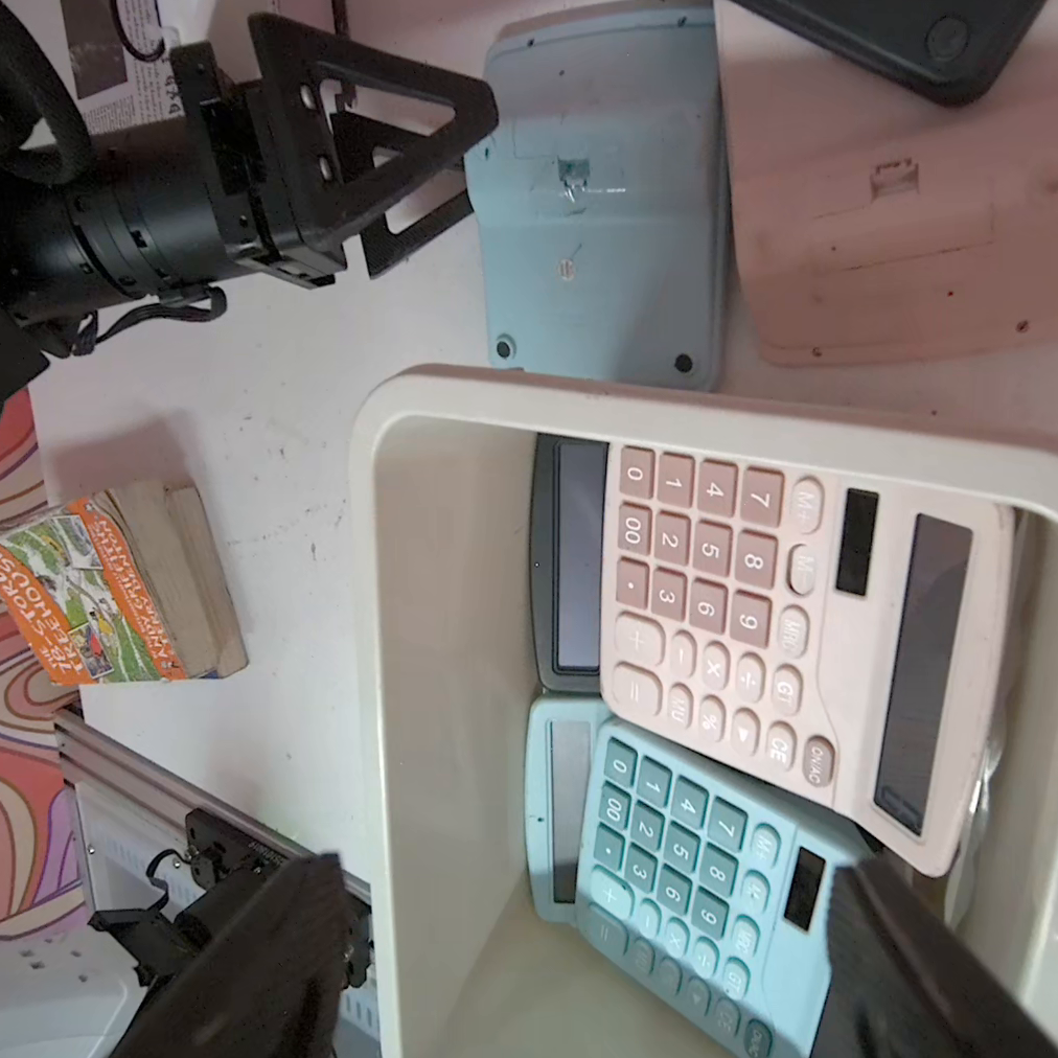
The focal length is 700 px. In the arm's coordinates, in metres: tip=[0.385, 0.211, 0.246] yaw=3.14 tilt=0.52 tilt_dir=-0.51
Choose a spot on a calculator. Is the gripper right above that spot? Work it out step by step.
Calculator: at (805, 599)
Spot straight below the gripper: (824, 563)
Gap right in the image ≈ -0.005 m
Gap up in the image ≈ -0.013 m
Image right, in the arm's axes = (cos(yaw), sin(yaw)) = (cos(3.14), sin(3.14)) = (-1.000, 0.002)
Image up, in the arm's axes = (-sin(yaw), cos(yaw)) = (-0.002, -1.000)
Move = gap right * image right + gap up * image up = -0.005 * (-1.000, 0.002) + (-0.013) * (-0.002, -1.000) = (0.005, 0.013) m
Target = tip + move = (0.385, 0.211) + (0.005, 0.013) = (0.390, 0.224) m
Length of the move = sqrt(0.005^2 + 0.013^2) = 0.014 m
Lined up (within 0.02 m)? 0.014 < 0.02, so yes
